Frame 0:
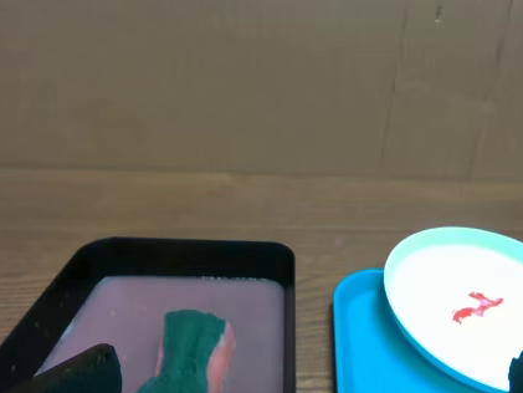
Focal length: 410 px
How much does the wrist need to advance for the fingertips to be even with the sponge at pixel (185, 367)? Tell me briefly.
About 121 mm along the axis.
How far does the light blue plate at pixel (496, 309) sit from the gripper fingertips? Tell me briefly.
It measures 303 mm.
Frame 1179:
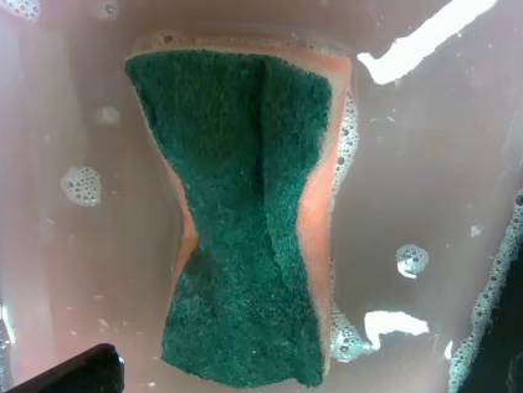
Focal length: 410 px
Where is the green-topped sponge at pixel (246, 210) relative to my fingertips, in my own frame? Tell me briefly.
Approximately 16 mm left, 33 mm up and 17 mm forward.
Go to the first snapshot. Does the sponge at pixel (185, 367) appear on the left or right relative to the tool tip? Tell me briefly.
Left.
